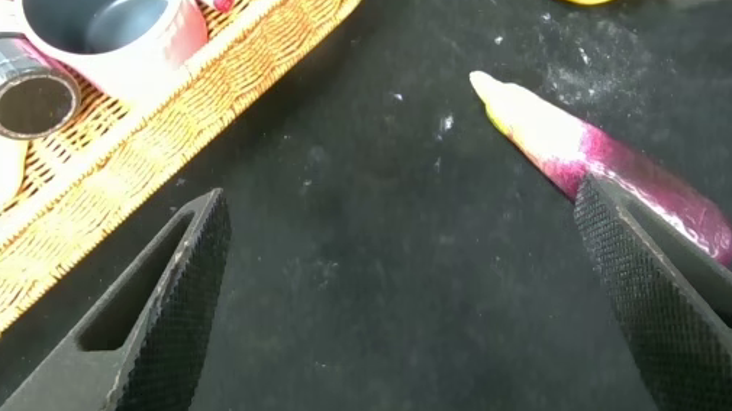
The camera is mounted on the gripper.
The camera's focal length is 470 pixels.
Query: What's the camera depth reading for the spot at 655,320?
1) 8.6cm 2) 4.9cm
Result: 1
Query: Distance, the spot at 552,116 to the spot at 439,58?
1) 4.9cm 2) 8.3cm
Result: 2
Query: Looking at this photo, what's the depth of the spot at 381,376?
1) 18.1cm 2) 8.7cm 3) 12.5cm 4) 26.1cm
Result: 4
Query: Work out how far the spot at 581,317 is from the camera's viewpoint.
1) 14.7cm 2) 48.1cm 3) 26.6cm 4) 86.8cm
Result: 3
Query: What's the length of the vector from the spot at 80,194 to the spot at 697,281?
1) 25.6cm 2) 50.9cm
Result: 1
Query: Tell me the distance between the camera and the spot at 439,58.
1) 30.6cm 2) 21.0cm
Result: 1
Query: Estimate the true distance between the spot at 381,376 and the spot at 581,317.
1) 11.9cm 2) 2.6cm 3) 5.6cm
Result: 1
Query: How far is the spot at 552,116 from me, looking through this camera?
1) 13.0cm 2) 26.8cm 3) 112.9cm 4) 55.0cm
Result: 2
